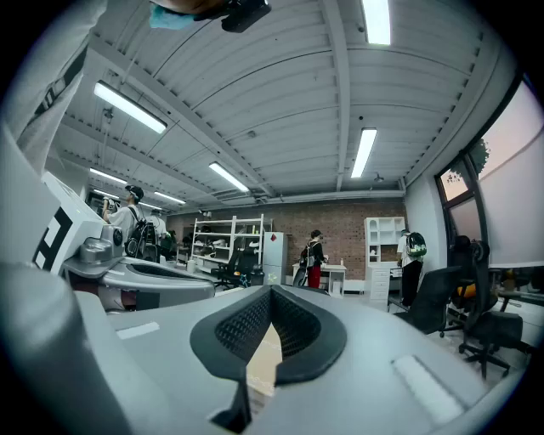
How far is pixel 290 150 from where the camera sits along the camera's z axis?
2206 mm

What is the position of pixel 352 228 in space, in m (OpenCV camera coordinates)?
(2.094, 0.197, 3.037)

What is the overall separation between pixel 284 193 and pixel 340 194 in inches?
68.82

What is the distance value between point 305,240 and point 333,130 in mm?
2677

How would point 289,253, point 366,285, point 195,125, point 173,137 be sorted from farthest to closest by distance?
point 289,253, point 366,285, point 173,137, point 195,125

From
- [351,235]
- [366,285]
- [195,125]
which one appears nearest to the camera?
[195,125]

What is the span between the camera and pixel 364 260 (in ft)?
9.053

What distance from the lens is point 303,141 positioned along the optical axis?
6.391ft

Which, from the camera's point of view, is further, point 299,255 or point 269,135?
point 299,255

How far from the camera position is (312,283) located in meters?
2.075

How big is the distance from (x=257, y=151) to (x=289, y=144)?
2.008 ft

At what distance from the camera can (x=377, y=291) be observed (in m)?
1.988

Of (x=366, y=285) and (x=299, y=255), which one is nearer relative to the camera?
(x=366, y=285)

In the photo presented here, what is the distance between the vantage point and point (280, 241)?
3.135 m

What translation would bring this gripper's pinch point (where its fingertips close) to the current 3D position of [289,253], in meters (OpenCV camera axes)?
(0.500, 0.863, 3.463)

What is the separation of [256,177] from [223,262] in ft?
8.527

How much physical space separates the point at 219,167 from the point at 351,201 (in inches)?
131.38

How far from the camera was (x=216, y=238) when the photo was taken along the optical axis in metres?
4.379

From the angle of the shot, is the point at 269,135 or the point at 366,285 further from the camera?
the point at 366,285

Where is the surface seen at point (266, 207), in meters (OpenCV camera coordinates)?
(-0.182, -0.446, 4.167)

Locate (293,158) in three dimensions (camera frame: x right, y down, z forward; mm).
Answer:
(435, -1269, 2417)

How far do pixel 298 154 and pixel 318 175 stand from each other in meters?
0.810

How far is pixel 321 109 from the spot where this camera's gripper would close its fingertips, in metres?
2.070

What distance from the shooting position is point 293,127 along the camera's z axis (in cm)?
169.2

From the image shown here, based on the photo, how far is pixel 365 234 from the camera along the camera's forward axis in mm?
2772

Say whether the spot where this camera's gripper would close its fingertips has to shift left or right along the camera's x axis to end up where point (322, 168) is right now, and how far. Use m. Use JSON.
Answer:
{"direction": "right", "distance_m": 1.141}

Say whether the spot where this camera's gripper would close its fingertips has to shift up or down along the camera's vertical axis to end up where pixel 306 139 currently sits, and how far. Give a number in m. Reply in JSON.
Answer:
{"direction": "up", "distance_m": 1.426}
